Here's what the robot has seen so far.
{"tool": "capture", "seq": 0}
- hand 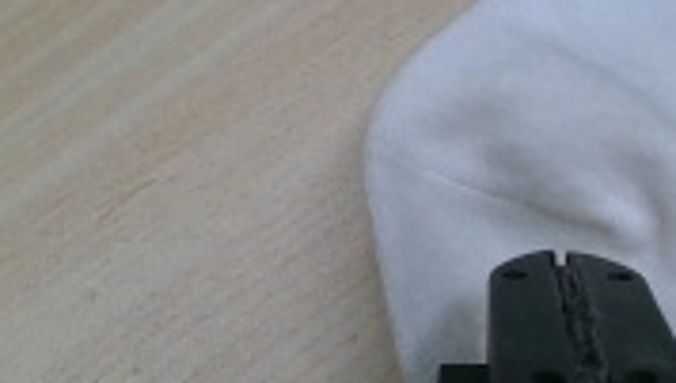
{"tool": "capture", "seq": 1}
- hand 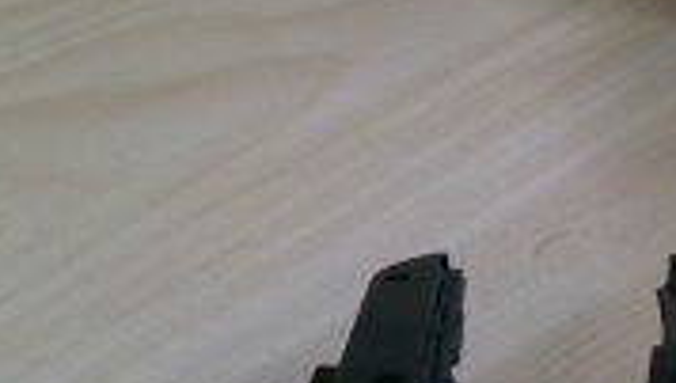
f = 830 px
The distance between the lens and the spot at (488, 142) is 16.6 cm.
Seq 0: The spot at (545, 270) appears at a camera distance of 9.2 cm.
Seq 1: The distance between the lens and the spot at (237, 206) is 15.6 cm.
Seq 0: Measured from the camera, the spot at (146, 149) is 13.3 cm away.
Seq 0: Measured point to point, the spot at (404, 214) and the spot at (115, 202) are 4.6 cm apart.
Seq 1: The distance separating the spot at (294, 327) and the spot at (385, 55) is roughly 6.7 cm.
